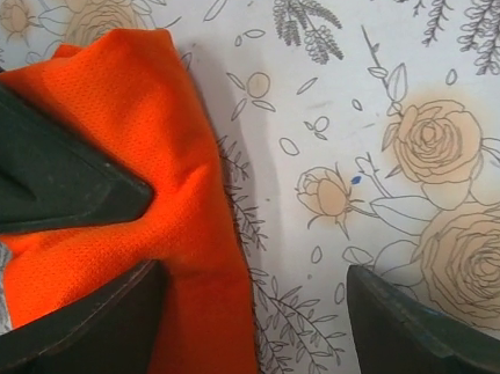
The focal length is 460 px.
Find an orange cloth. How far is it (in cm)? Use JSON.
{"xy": [122, 89], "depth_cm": 13.8}
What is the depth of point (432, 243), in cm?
14.5
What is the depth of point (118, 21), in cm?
18.9
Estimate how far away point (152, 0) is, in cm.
18.2
